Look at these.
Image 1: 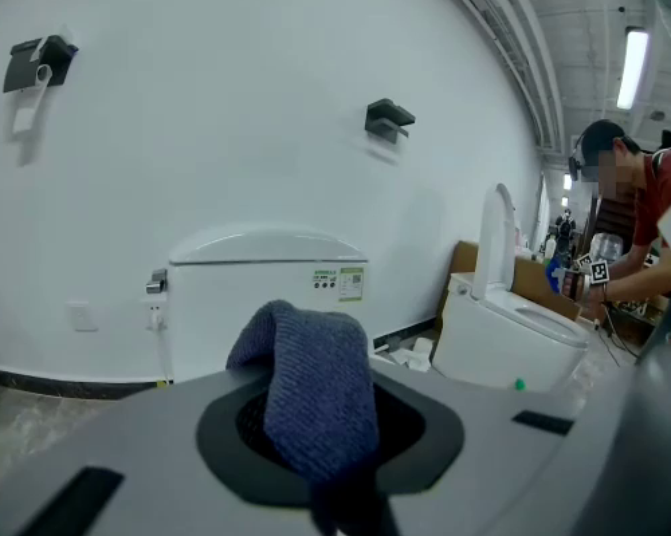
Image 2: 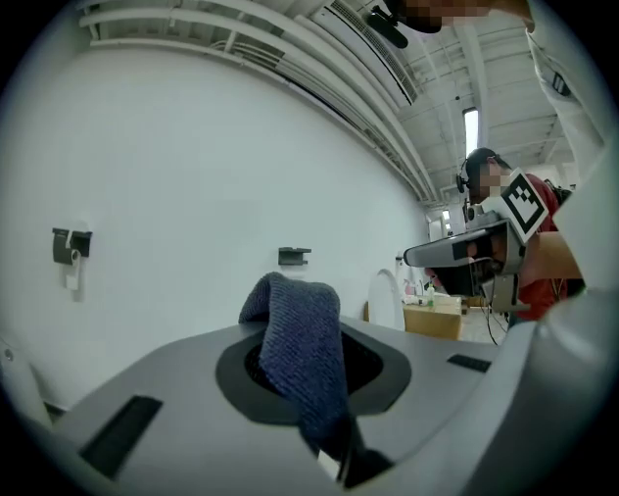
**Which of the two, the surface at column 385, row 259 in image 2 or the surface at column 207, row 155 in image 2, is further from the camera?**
The surface at column 385, row 259 in image 2

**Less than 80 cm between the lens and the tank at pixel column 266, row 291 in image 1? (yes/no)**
Yes

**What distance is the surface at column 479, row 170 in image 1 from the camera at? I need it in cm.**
120.9 cm

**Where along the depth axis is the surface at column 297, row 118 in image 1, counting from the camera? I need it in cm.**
50.9 cm

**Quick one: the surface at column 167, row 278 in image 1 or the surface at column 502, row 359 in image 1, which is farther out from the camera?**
The surface at column 502, row 359 in image 1

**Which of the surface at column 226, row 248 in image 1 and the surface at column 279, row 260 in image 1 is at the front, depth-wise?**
The surface at column 226, row 248 in image 1

